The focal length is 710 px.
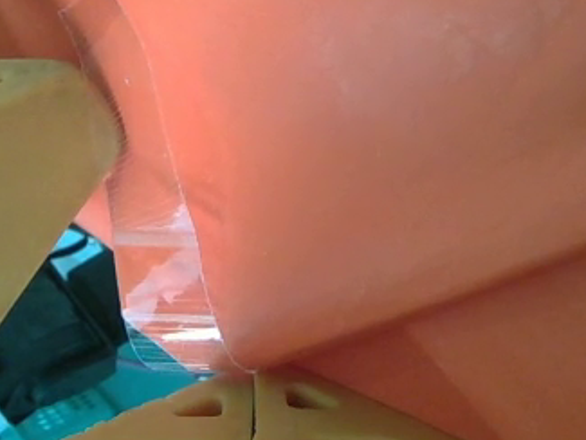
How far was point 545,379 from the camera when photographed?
0.233 feet

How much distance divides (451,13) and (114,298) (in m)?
0.41

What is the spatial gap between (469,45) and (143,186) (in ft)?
0.16

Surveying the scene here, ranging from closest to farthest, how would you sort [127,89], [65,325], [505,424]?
[505,424], [127,89], [65,325]

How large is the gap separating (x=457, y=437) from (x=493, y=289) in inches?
0.62

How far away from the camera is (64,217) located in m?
0.10

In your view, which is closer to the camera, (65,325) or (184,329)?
(184,329)

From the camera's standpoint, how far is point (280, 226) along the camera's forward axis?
0.08m

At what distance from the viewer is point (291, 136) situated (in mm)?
80

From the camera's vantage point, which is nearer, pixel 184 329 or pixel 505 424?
pixel 505 424

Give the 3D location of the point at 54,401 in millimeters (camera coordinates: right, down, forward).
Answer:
(-141, 107, 426)

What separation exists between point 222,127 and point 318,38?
0.01 meters

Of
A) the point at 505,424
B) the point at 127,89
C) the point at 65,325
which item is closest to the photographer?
the point at 505,424

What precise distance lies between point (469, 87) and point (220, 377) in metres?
0.04

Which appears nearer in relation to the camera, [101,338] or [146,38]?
[146,38]

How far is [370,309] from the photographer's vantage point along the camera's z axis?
0.277 ft

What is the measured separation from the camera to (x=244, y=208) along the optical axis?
0.08 meters

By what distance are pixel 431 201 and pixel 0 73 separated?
5.7 cm

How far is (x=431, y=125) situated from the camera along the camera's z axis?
0.08m

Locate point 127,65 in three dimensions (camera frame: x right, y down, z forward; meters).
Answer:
(-0.021, -0.020, 0.089)

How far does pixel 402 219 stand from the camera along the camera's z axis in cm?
8.1

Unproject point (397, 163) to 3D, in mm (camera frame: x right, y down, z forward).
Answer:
(12, -6, 80)

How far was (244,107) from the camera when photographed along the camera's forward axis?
80 millimetres
